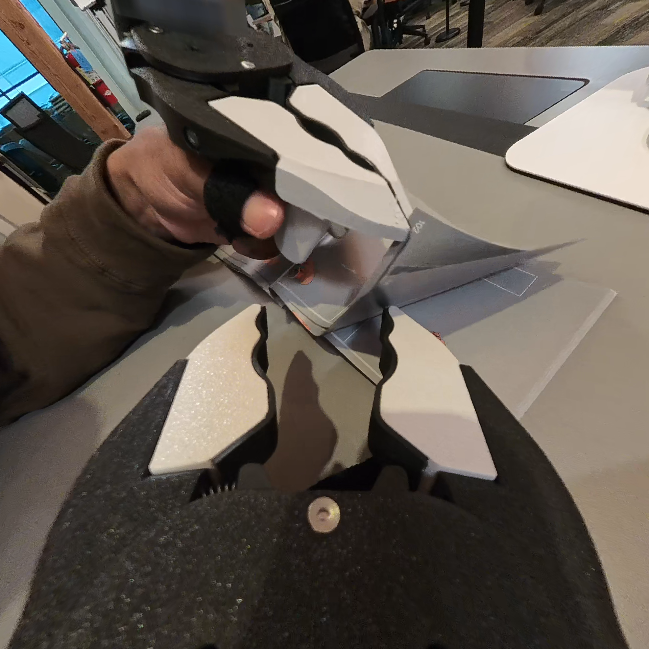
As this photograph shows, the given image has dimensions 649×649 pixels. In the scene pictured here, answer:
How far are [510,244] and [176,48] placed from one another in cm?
21.9

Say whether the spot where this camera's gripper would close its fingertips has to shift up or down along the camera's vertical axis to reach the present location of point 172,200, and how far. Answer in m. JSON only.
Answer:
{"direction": "up", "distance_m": 0.063}

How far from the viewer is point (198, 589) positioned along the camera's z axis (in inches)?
1.62

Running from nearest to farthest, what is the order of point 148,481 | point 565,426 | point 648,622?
point 148,481 < point 648,622 < point 565,426

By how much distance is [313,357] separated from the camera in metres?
0.199

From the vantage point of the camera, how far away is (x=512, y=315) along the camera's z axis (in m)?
0.163

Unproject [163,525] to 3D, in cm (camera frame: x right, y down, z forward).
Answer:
(-2.8, 3.5, 4.8)

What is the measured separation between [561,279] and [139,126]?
2663mm

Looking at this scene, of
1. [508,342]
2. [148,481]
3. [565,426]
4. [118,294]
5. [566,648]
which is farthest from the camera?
[118,294]

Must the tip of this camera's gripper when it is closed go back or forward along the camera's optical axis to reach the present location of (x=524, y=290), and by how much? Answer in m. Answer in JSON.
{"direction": "forward", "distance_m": 0.025}

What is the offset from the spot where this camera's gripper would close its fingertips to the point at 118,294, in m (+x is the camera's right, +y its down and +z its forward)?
(-0.179, -0.018, 0.092)

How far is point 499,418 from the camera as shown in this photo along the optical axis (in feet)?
0.242

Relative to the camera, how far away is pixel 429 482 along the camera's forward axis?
0.064 metres

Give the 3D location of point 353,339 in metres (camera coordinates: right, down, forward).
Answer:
(0.020, 0.010, 0.189)

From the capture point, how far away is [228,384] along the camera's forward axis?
0.082 metres

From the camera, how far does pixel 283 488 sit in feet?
0.511

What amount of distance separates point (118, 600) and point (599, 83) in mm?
456

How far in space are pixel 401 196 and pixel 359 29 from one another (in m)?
2.142

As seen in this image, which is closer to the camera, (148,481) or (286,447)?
(148,481)

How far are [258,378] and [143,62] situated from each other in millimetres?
147

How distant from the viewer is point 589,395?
13.1cm

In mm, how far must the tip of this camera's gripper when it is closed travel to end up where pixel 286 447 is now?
91

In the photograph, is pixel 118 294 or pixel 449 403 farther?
pixel 118 294

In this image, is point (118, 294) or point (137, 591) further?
point (118, 294)

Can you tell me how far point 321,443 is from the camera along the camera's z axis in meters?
0.162

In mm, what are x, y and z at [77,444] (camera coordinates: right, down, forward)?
(-211, 102, 232)

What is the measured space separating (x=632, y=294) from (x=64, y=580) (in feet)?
0.796
